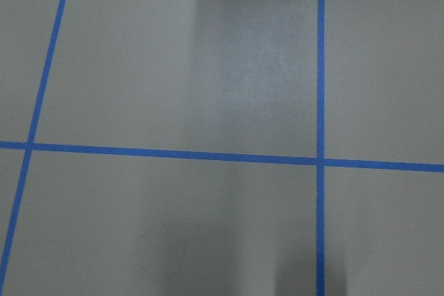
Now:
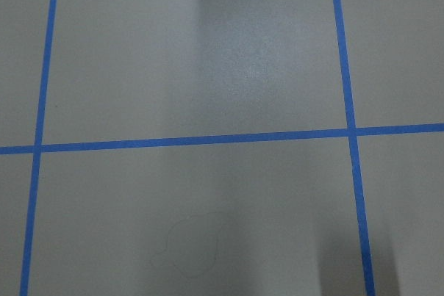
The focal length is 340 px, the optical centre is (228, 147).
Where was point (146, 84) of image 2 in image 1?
[137, 96]
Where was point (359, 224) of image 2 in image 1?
[317, 248]
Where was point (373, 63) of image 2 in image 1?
[347, 100]
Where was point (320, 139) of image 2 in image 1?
[291, 165]
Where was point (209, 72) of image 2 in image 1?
[196, 92]
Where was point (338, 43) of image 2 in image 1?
[317, 78]
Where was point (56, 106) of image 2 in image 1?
[51, 108]
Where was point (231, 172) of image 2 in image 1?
[205, 188]
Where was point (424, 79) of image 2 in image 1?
[392, 120]
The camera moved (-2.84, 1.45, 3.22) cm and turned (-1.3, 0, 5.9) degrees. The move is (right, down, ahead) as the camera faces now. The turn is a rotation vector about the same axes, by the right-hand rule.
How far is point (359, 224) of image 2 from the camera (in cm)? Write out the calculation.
In image 1: (317, 248)
Lens distortion: small
With the camera's turn undone = (317, 248) rotated by (1.3, 0, -5.9) degrees = (326, 230)
Shift in x = 326 − 359 = -33 px
Pixels from centre = 326 − 228 = 98 px
Depth = (focal length × move right − pixels from centre × move ahead) / shift = (340 × (-2.84) − 98 × 3.22) / (-33) = (-965.6 − 315.56) / (-33) = -1281.16 / (-33) = 38.8 cm
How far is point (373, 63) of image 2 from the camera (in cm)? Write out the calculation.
In image 1: (347, 100)
Lens distortion: small
With the camera's turn undone = (347, 100) rotated by (1.3, 0, -5.9) degrees = (342, 80)
Shift in x = 342 − 373 = -31 px
Pixels from centre = 342 − 228 = 114 px
Depth = (focal length × move right − pixels from centre × move ahead) / shift = (340 × (-2.84) − 114 × 3.22) / (-31) = (-965.6 − 367.08) / (-31) = -1332.68 / (-31) = 43.0 cm
